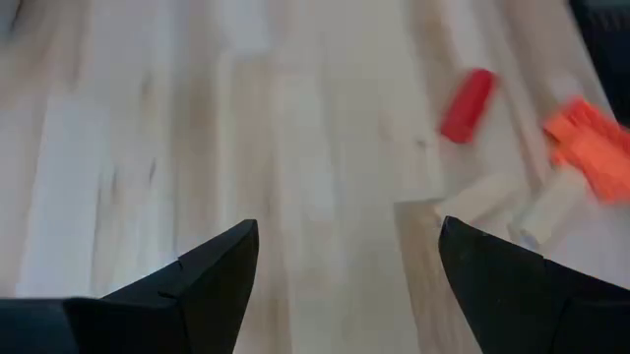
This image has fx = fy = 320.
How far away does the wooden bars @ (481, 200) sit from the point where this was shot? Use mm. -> approx. 262 mm
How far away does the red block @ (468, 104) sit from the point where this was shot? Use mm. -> approx. 257 mm
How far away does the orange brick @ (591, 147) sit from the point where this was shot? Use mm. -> approx. 256 mm
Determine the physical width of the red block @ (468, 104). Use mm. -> approx. 26 mm
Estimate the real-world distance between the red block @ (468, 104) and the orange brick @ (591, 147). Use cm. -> approx. 10.6 cm
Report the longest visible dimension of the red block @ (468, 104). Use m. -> approx. 0.067 m
